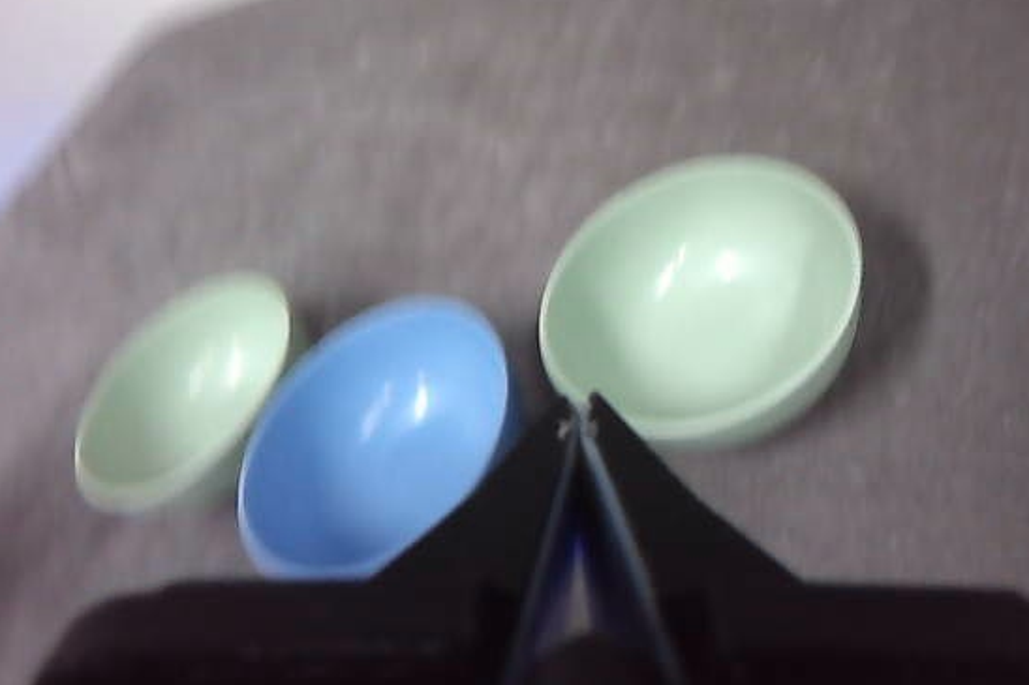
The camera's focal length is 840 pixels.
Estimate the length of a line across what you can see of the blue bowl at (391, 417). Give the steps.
True size ≈ 13.8 cm
Opposite edges: (247, 546), (495, 333)
Size in the image = √((495 - 247)² + (546 - 333)²) = 327 px
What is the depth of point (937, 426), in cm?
32.1
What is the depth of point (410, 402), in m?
0.435
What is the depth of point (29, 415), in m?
0.602
